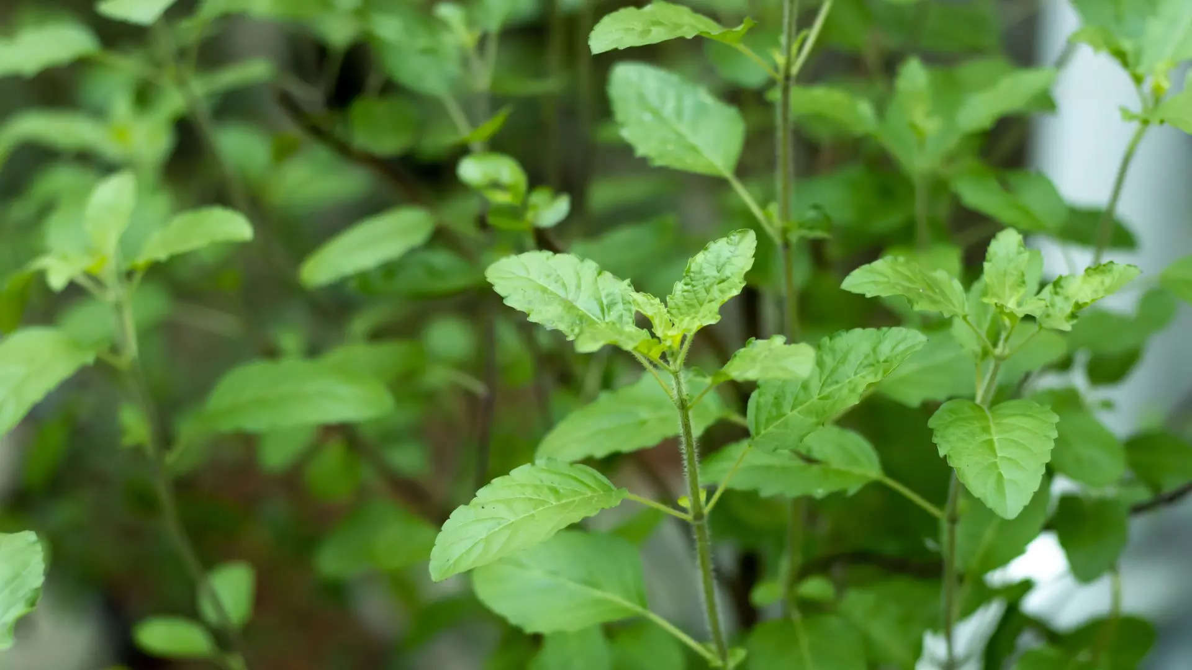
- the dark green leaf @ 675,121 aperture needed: 2.1 centimeters
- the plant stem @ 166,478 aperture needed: 0.4 centimeters
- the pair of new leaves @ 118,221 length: 5.0 centimeters
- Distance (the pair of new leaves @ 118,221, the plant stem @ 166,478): 6.4 centimeters
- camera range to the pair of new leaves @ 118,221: 29.8 centimeters
